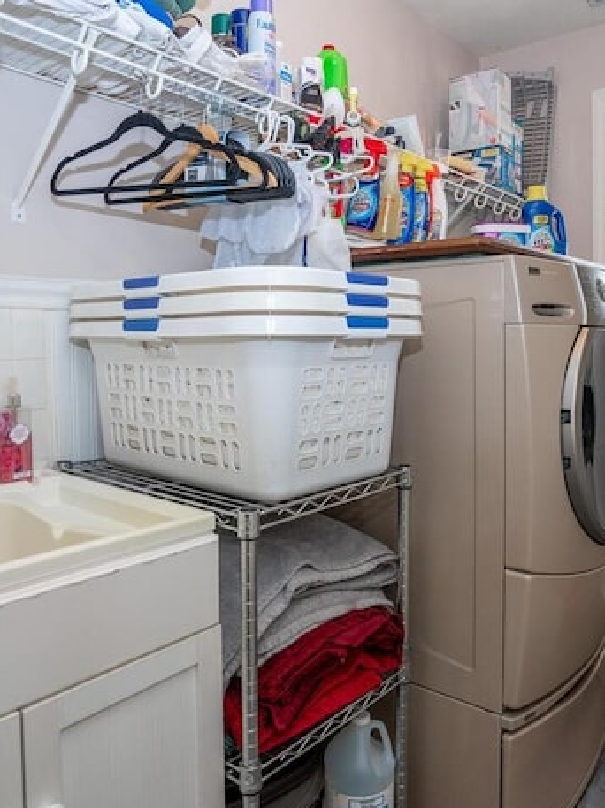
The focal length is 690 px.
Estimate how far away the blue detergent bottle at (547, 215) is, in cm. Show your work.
Opposite edges: (537, 184), (548, 251)
True size ≈ 26.0 cm
Size in the image = √((548 − 537)² + (251 − 184)²) = 68 px
Depth = focal length × true size ÷ size in the image = 690 × 26.0 ÷ 68 = 263.8 cm
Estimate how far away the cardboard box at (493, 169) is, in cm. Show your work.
Opposite edges: (454, 153), (522, 179)
True size ≈ 27.3 cm
Size in the image = √((522 − 454)² + (179 − 153)²) = 73 px
Depth = focal length × true size ÷ size in the image = 690 × 27.3 ÷ 73 = 258.0 cm
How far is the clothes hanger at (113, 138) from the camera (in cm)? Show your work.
Opposite edges: (52, 196), (164, 123)
True size ≈ 27.8 cm
Size in the image = √((164 − 52)² + (196 − 123)²) = 134 px
Depth = focal length × true size ÷ size in the image = 690 × 27.8 ÷ 134 = 143.1 cm
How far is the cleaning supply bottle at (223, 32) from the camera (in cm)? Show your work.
Opposite edges: (221, 12), (223, 46)
True size ≈ 8.3 cm
Size in the image = √((223 − 221)² + (46 − 12)²) = 34 px
Depth = focal length × true size ÷ size in the image = 690 × 8.3 ÷ 34 = 168.4 cm
